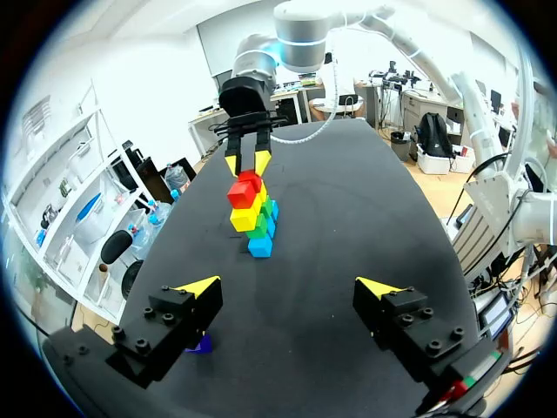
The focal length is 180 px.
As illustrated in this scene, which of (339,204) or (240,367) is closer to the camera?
(240,367)

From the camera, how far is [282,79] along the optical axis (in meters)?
2.417

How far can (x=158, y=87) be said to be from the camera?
1.673m

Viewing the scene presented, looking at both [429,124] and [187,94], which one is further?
[187,94]

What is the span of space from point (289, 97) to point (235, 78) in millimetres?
2330

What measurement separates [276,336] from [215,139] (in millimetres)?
3614

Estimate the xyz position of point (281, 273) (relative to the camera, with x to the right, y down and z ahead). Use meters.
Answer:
(-0.008, 0.097, 0.280)

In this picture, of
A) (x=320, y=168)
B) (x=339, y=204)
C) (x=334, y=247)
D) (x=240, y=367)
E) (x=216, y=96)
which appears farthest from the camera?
(x=216, y=96)

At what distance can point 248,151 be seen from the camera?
662mm

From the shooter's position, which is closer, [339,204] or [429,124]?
[339,204]

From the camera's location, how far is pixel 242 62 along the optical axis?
262 mm

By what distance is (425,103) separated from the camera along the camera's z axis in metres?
1.165

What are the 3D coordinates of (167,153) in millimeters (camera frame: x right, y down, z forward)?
(-1712, -851, 2133)

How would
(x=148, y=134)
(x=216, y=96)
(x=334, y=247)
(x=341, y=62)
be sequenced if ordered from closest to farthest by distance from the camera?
(x=334, y=247) < (x=341, y=62) < (x=148, y=134) < (x=216, y=96)

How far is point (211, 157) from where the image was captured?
2.393 ft

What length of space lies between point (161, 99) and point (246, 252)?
2.828m

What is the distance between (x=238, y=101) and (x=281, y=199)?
9.14 inches

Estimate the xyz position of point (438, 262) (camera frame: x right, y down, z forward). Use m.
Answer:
(0.251, 0.082, 0.218)

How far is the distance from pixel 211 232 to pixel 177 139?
104.57 inches

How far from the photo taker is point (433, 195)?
4.126ft

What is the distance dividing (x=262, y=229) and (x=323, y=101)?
2359 mm

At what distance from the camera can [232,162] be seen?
28.4 centimetres

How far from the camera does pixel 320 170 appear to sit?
470 mm
